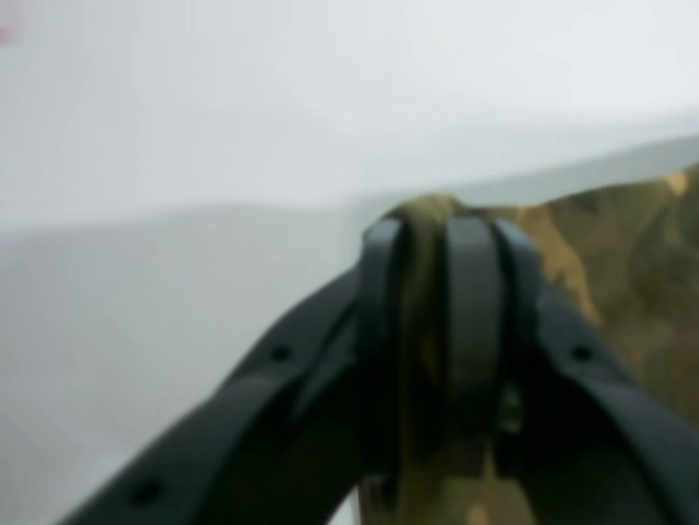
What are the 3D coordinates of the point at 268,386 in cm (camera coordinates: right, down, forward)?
(-1.0, 1.6, 7.9)

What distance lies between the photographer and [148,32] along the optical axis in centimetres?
17.6

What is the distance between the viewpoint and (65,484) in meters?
0.194

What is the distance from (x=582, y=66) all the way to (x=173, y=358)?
13.8 cm

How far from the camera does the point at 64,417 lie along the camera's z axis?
193 mm

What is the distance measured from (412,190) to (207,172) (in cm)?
5.7

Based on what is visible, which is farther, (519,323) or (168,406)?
(168,406)

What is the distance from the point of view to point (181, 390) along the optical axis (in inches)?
7.19

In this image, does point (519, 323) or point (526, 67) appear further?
point (526, 67)

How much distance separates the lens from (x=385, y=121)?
162 mm

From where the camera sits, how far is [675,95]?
0.143 m

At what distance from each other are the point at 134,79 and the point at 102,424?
10.1 centimetres

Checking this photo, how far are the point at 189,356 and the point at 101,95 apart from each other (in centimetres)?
7.7

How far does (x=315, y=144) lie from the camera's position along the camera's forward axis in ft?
0.548

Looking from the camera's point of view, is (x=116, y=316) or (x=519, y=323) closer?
(x=519, y=323)

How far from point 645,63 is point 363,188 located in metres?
0.079

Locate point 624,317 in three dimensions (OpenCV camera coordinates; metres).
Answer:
(0.066, 0.013, 0.136)

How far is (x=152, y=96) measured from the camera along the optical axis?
17.7cm

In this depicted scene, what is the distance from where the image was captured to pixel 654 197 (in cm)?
13.9

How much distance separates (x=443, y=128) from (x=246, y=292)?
0.071 m

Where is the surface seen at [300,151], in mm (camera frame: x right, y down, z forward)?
(-12, -30, 168)
